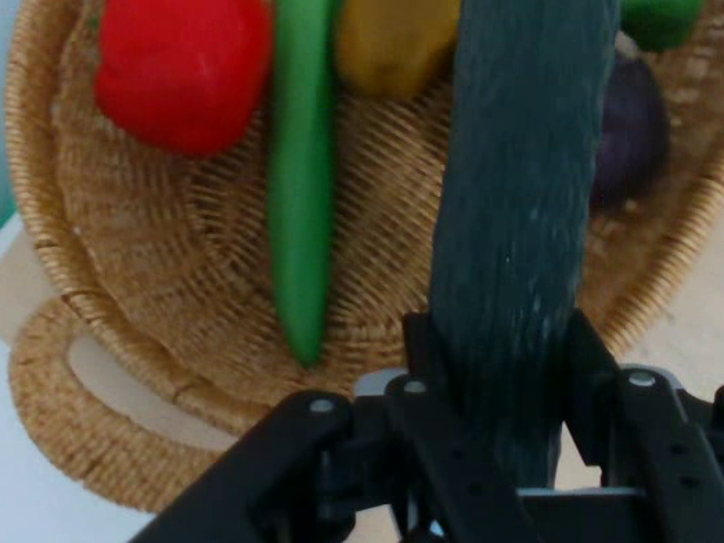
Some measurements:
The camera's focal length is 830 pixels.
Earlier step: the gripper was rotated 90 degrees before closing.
Prompt: Distance of the yellowish pepper @ (402, 15) from the lens?
Response: Measured from the camera, the yellowish pepper @ (402, 15) is 32.3 cm away.

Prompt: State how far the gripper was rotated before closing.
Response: 90 degrees

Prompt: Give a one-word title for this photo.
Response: Vegetables

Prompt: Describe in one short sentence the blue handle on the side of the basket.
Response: The basket's handle is tan woven wicker, not blue.

Prompt: From the camera's point of view, is the red pepper @ (180, 50) more than 80 cm away? (Y/N)
Response: N

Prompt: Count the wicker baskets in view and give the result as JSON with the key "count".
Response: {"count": 1}

Prompt: Depth of the spot at pixel (193, 515) from the viewer?
Response: The estimated depth of the spot at pixel (193, 515) from the camera is 11.3 cm.

